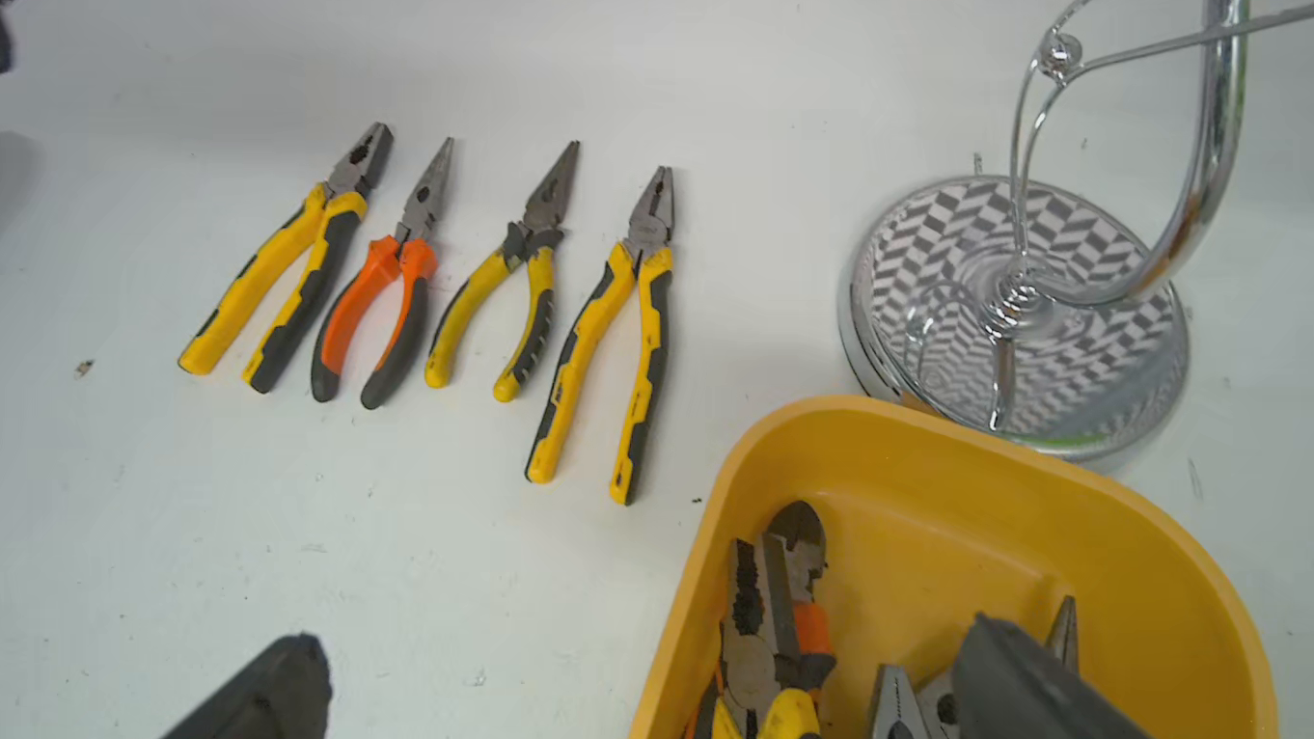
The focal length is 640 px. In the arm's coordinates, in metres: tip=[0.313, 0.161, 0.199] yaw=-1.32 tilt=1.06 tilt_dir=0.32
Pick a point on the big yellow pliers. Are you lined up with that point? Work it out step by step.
Big yellow pliers: pixel (639, 258)
Where the gripper would land if it went straight down: (652, 701)
Error right in the picture ≈ -0.002 m
Error up in the picture ≈ 0.190 m
Picture right, in the arm's axes = (cos(yaw), sin(yaw)) = (cos(-1.32), sin(-1.32)) = (0.248, -0.969)
Picture up, in the arm's axes = (-sin(yaw), cos(yaw)) = (0.969, 0.248)
Move = error right × picture right + error up × picture up = -0.002 × (0.248, -0.969) + 0.190 × (0.969, 0.248) = (0.184, 0.049) m
Target = tip + move = (0.313, 0.161) + (0.184, 0.049) = (0.497, 0.210) m
Distance to move = √(0.184² + 0.049²) = 0.190 m
Lined up (within 0.02 m)? 0.190 ≥ 0.02, so no
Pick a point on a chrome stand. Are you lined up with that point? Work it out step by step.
Chrome stand: pixel (1011, 310)
Where the gripper would land if it went straight down: (652, 701)
Error right in the picture ≈ 0.161 m
Error up in the picture ≈ 0.141 m
Picture right, in the arm's axes = (cos(yaw), sin(yaw)) = (cos(-1.32), sin(-1.32)) = (0.248, -0.969)
Picture up, in the arm's axes = (-sin(yaw), cos(yaw)) = (0.969, 0.248)
Move = error right × picture right + error up × picture up = 0.161 × (0.248, -0.969) + 0.141 × (0.969, 0.248) = (0.177, -0.121) m
Target = tip + move = (0.313, 0.161) + (0.177, -0.121) = (0.490, 0.040) m
Distance to move = √(0.177² + (-0.121)²) = 0.214 m
Lined up (within 0.02 m)? 0.214 ≥ 0.02, so no
